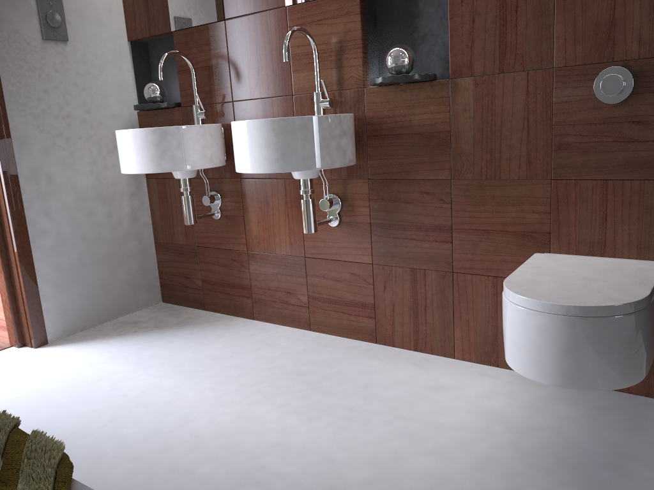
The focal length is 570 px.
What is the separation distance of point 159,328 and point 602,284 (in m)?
1.85

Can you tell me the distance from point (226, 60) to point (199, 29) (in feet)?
0.64

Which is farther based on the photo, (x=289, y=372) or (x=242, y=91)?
(x=242, y=91)

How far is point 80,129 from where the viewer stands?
97.1 inches

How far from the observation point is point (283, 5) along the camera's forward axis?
6.86 feet

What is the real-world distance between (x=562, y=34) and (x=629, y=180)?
0.44 meters

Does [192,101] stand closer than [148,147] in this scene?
No

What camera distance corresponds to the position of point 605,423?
1533mm

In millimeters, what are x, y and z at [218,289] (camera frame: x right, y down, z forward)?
(-502, 206, 2627)

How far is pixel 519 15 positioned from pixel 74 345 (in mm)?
2082

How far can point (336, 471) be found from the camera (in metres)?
1.40

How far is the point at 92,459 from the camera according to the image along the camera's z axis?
59.9 inches

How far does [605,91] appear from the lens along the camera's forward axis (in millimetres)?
1518

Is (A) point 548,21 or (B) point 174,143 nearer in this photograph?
(A) point 548,21

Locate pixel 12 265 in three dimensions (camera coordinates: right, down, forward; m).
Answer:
(-1.29, 0.08, 2.32)

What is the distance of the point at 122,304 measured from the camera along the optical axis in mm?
2702

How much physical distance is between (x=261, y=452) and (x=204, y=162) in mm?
1137

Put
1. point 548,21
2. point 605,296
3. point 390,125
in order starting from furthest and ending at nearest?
1. point 390,125
2. point 548,21
3. point 605,296

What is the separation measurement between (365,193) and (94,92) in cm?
135

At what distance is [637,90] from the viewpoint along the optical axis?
150cm

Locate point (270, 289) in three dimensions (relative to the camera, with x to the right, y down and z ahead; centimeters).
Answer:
(-24, 19, 244)

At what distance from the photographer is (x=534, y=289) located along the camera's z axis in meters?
1.30

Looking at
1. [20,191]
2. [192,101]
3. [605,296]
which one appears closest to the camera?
[605,296]
